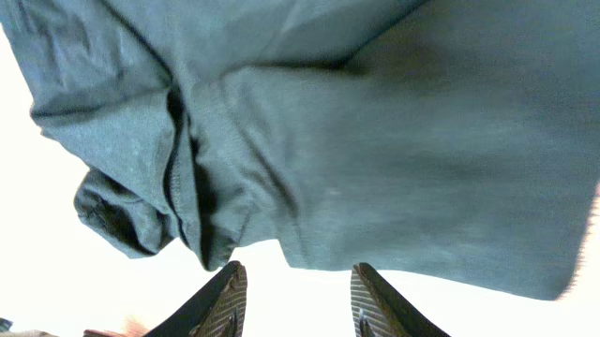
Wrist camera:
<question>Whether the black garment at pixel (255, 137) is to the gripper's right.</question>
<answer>No</answer>
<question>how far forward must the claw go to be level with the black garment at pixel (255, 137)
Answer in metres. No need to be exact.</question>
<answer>Approx. 0.10 m</answer>
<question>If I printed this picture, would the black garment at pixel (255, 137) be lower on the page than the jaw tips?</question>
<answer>No</answer>
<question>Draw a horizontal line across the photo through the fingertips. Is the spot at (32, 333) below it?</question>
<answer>Yes</answer>
